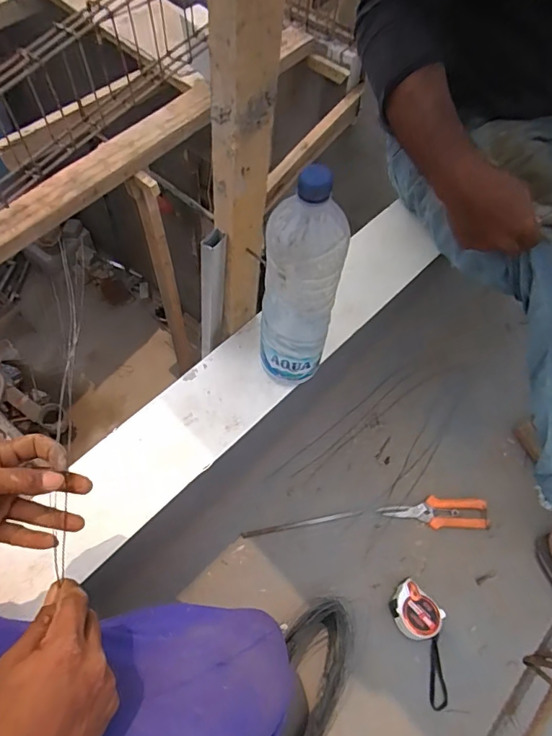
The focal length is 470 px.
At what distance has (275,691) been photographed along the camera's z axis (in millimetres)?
444

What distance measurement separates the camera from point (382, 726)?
65.2cm

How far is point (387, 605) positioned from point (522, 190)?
605 mm

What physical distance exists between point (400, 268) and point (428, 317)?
0.654ft

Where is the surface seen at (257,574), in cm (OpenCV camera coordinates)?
(-3.0, 33.0, 72.4)

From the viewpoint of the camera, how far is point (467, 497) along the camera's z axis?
2.695 ft

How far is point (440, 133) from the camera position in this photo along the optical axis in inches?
22.94

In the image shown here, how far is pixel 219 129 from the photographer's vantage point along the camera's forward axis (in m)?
0.47

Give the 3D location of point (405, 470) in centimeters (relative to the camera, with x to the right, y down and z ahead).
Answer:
(23.1, 18.5, 84.6)

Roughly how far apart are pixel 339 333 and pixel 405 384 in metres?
0.24

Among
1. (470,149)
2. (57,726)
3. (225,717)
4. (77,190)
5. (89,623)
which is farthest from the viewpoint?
(77,190)

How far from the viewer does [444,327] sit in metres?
0.97

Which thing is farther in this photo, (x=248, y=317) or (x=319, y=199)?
(x=248, y=317)

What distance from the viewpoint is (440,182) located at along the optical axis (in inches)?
23.91

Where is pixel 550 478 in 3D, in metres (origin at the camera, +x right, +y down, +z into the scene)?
(0.398, 0.163, 0.702)

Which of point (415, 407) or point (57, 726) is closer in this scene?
point (57, 726)

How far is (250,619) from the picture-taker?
0.48 meters

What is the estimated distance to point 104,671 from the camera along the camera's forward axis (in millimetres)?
330

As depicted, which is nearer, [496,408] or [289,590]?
[289,590]

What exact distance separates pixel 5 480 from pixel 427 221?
71.0 centimetres

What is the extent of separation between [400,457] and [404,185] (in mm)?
466

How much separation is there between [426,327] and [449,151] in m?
0.43

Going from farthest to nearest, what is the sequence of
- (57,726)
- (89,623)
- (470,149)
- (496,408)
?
(496,408) > (470,149) > (89,623) > (57,726)
